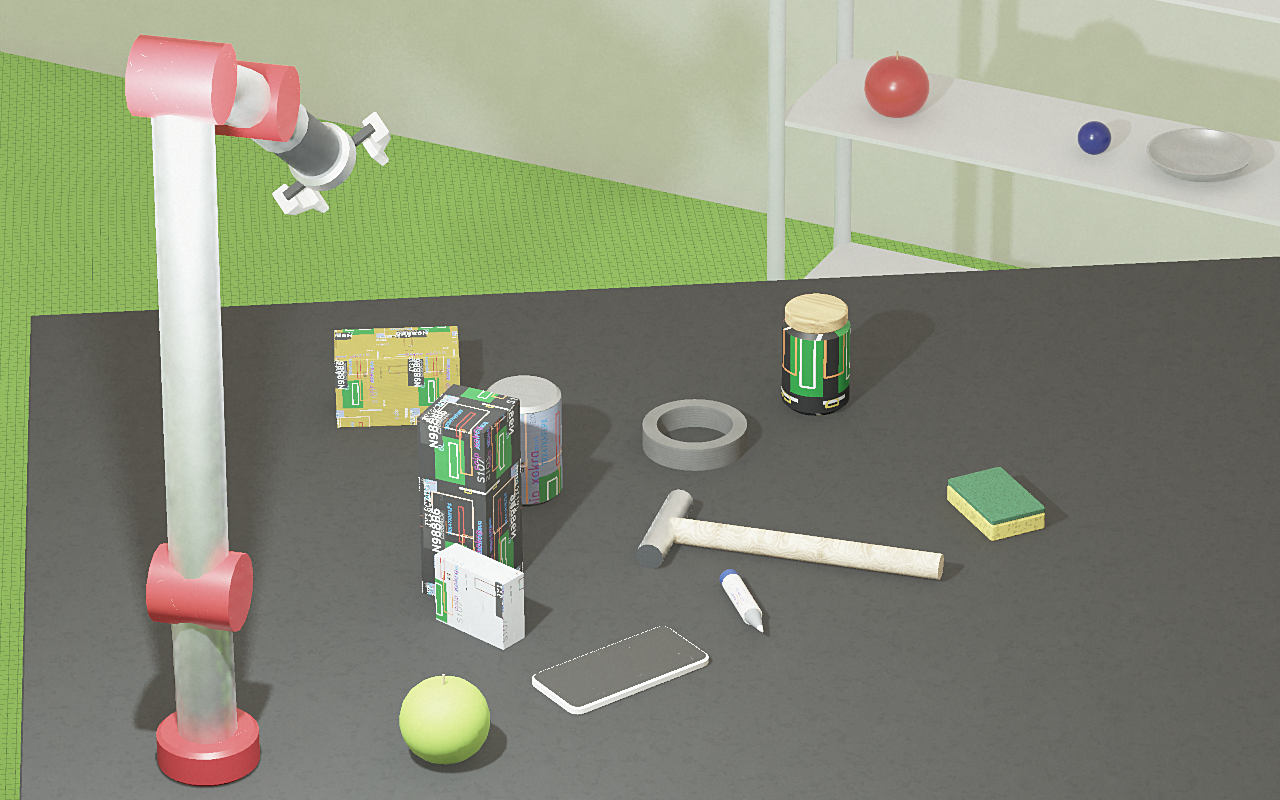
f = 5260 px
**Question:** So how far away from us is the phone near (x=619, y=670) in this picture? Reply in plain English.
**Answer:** The camera sees the phone near (x=619, y=670) at a depth of 485 centimetres.

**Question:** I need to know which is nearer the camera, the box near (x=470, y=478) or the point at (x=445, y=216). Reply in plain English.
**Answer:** Comparing how far the box near (x=470, y=478) and the point at (x=445, y=216) are from the camera, the nearer is the box near (x=470, y=478).

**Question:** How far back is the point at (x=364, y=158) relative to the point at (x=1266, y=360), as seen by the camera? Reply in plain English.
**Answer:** The front-to-back separation from the point at (x=1266, y=360) back to the point at (x=364, y=158) is 253 centimetres.

